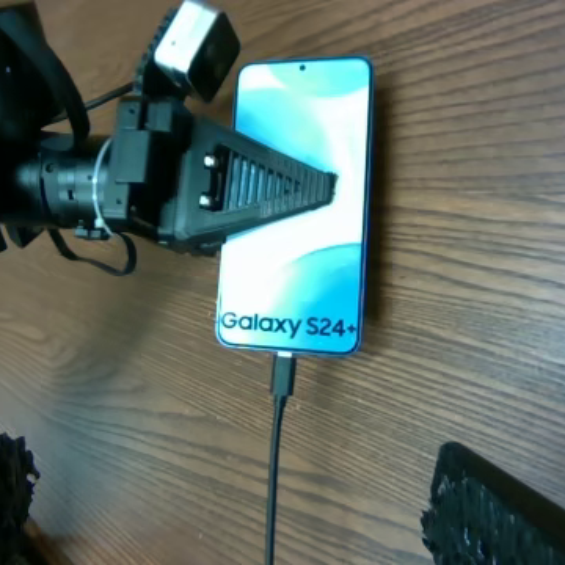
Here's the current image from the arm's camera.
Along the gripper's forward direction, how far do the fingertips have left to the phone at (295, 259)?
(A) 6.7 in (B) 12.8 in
A
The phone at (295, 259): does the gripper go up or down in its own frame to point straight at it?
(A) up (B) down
B
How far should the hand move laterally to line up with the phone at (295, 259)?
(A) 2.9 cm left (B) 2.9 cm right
B
